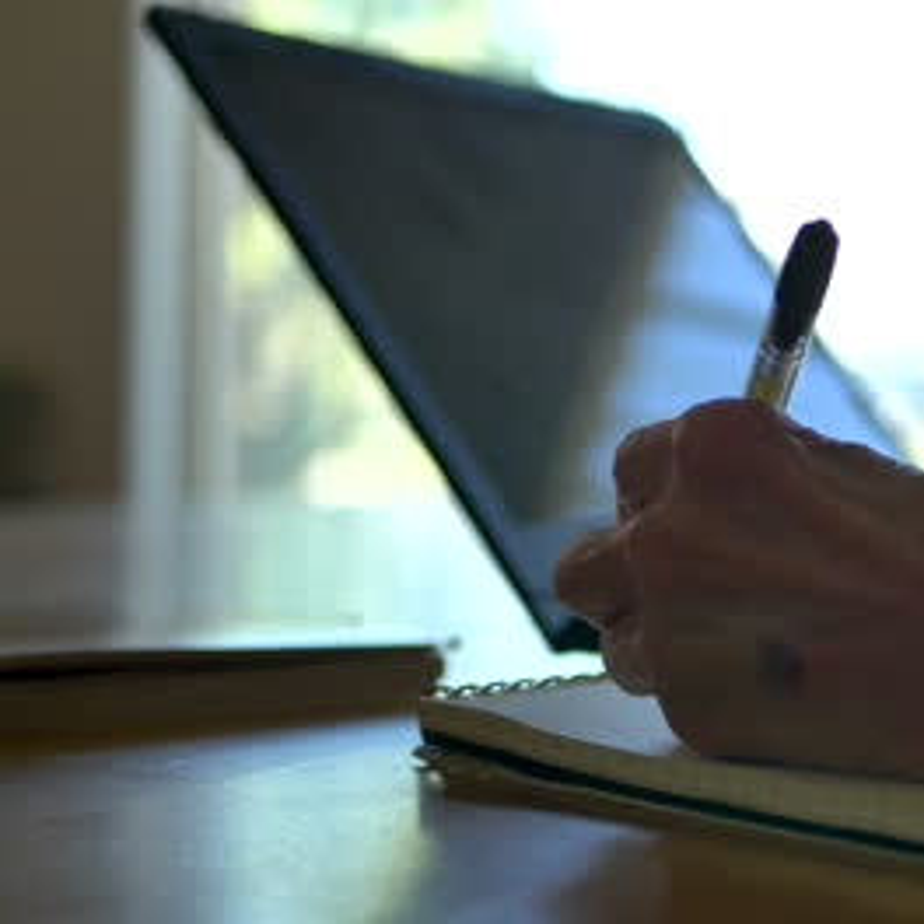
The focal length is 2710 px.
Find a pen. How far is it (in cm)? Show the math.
Pixel: (792, 313)
Endpoints: (764, 400), (824, 222)
Apparent size = √((824 - 764)² + (400 - 222)²) = 188 px
True size ≈ 4.6 cm
Distance = focal length · true size / apparent size = 2710 · 4.6 / 188 = 66.3 cm
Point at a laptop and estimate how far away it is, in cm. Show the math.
Pixel: (505, 274)
Endpoints: (155, 8), (890, 449)
Apparent size = √((890 - 155)² + (449 - 8)²) = 857 px
True size ≈ 27.5 cm
Distance = focal length · true size / apparent size = 2710 · 27.5 / 857 = 87.0 cm
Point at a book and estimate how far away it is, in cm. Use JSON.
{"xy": [820, 803], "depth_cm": 54.8}
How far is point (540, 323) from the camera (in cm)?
87.8
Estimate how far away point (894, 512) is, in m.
0.580
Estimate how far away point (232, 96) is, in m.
0.798
